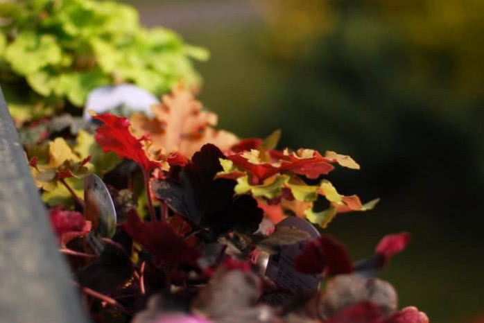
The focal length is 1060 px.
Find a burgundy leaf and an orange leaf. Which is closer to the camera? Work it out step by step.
Burgundy leaf: at (208, 195), depth ≈ 57.8 cm
Orange leaf: at (182, 125), depth ≈ 74.8 cm
Depths: 57.8 < 74.8
Closer: burgundy leaf
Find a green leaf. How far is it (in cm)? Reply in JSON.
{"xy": [32, 53], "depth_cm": 95.6}
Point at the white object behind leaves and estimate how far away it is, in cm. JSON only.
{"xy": [118, 98], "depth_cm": 90.3}
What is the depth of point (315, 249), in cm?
52.9
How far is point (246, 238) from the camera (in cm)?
56.6
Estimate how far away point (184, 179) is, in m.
0.583
